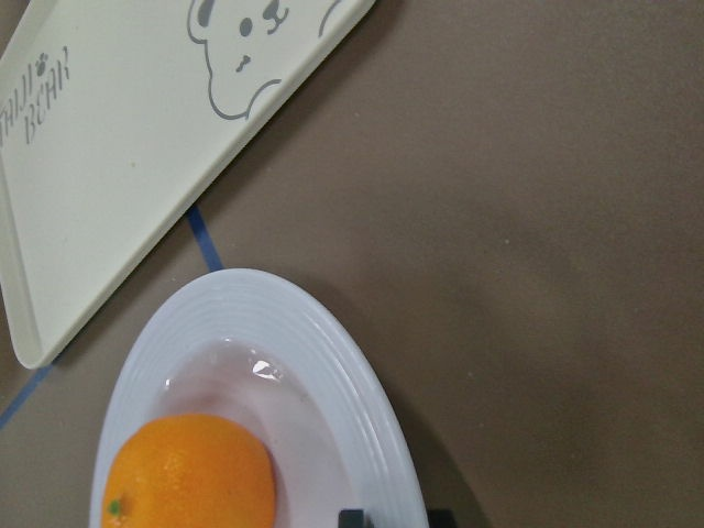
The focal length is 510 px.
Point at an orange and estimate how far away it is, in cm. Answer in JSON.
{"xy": [189, 470], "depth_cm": 17.7}
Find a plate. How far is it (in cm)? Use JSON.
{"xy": [243, 349], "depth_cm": 19.9}
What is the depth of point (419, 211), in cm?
19.5
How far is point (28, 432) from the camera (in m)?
0.362
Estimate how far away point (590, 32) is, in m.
0.164
